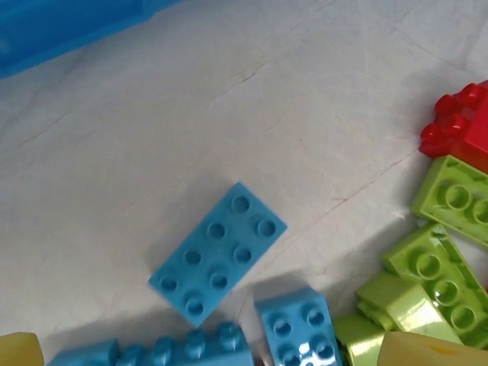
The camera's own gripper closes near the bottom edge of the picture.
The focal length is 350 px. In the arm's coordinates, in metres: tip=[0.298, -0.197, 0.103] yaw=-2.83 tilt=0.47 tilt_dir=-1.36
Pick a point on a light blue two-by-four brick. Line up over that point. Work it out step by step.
Light blue two-by-four brick: at (217, 254)
Where the gripper would land: (201, 296)
Gap right in the image ≈ 0.007 m
Gap up in the image ≈ 0.019 m
Image right, in the arm's axes = (cos(yaw), sin(yaw)) = (cos(-2.83), sin(-2.83)) = (-0.952, -0.307)
Image up, in the arm's axes = (-sin(yaw), cos(yaw)) = (0.307, -0.952)
Move = gap right × image right + gap up × image up = 0.007 × (-0.952, -0.307) + 0.019 × (0.307, -0.952) = (-0.001, -0.020) m
Target = tip + move = (0.298, -0.197) + (-0.001, -0.020) = (0.297, -0.217) m
Distance to move = √((-0.001)² + (-0.020)²) = 0.02002 m
Lined up to begin with (within 0.02 m)? 0.02002 ≥ 0.02, so no
